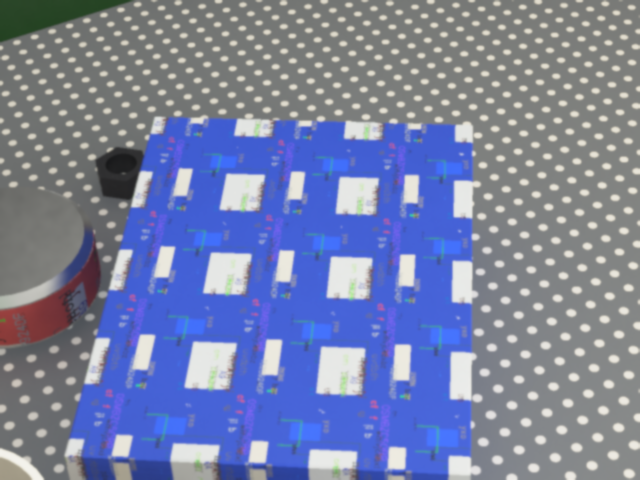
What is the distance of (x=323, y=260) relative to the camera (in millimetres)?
621

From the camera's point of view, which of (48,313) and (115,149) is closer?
(48,313)

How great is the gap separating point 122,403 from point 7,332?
12.0 cm

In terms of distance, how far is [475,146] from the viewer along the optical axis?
77.2 centimetres

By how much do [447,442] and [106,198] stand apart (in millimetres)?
280

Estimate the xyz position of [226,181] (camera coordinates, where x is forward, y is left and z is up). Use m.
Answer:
(0.661, 0.044, 0.027)

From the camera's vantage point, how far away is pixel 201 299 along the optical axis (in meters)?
0.606

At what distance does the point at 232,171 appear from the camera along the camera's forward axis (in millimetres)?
666

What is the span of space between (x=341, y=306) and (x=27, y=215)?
0.181m

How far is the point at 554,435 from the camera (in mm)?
626

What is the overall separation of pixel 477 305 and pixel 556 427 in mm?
81

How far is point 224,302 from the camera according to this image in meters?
0.604

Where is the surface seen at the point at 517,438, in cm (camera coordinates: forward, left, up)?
(62.6, -8.7, -8.8)

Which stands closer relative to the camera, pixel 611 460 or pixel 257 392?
pixel 257 392

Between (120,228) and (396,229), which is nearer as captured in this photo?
(396,229)

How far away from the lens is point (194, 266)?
2.036ft

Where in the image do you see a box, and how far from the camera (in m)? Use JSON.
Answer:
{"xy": [287, 307], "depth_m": 0.601}

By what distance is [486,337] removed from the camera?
2.197ft
